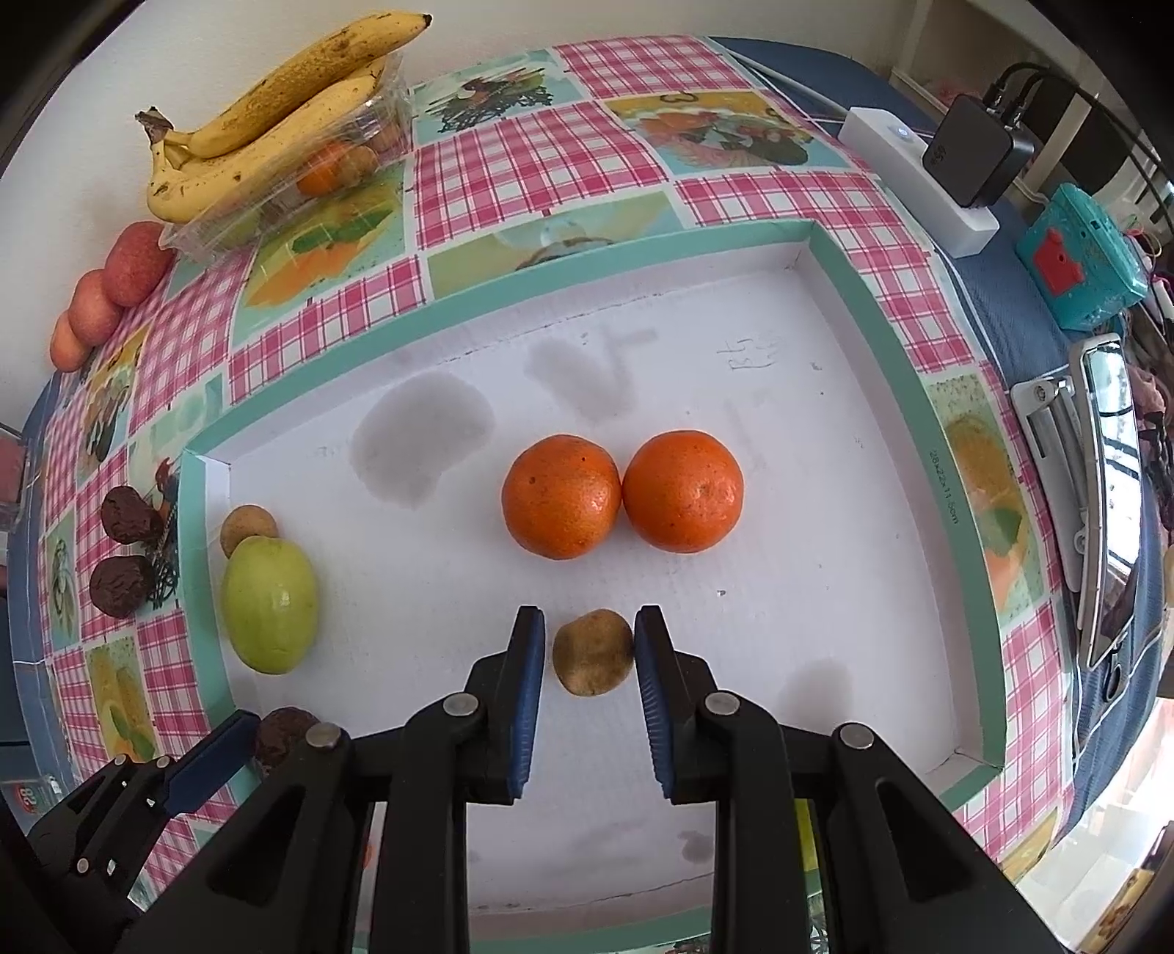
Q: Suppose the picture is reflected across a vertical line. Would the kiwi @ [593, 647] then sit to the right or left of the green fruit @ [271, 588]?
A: Left
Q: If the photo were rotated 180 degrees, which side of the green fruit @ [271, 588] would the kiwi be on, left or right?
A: Left
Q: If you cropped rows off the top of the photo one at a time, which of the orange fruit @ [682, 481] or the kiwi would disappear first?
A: The orange fruit
